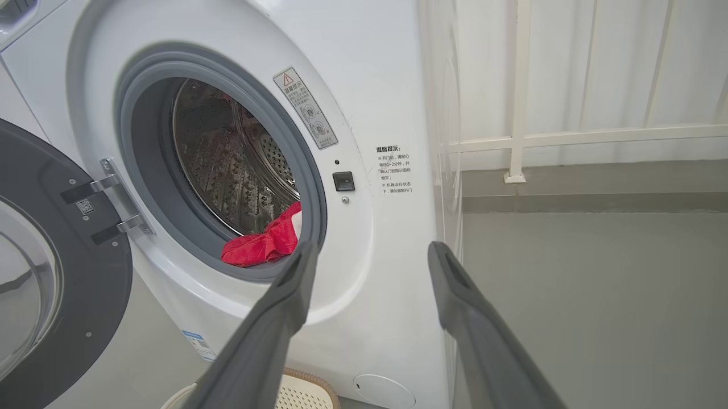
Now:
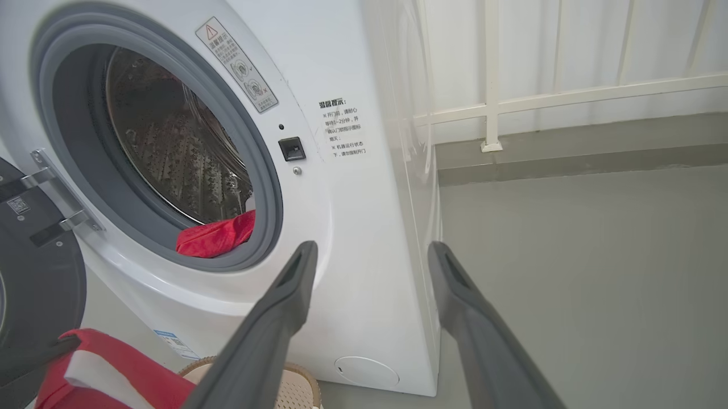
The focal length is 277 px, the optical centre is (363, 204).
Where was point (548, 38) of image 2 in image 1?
[576, 79]
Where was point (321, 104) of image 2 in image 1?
[377, 149]
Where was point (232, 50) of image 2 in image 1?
[303, 96]
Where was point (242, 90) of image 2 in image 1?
[307, 129]
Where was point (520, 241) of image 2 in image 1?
[539, 275]
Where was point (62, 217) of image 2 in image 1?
[120, 220]
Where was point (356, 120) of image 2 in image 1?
[407, 164]
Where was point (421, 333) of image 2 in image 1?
[443, 359]
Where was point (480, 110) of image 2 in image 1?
[506, 142]
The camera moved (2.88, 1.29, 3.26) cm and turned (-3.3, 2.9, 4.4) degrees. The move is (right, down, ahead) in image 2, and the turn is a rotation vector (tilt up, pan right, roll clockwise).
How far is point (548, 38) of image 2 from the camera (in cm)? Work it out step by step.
Match in image 1: (576, 79)
Lens distortion: too large to triangulate
Depth by eye ≈ 77.9 cm
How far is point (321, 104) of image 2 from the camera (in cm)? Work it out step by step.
Match in image 1: (377, 149)
Lens distortion: small
Corrected for the turn = (377, 149) rotated by (3.3, -2.9, -4.4) degrees = (358, 132)
Shift in x = 358 - 321 = 37 px
Pixels from centre = 358 - 363 = -5 px
Depth = (focal length × move right - pixels from centre × move ahead) / shift = (277 × 2.88 - (-5) × 3.26) / 37 = (797.76 - (-16.3)) / 37 = 814.06 / 37 = 22.0 cm
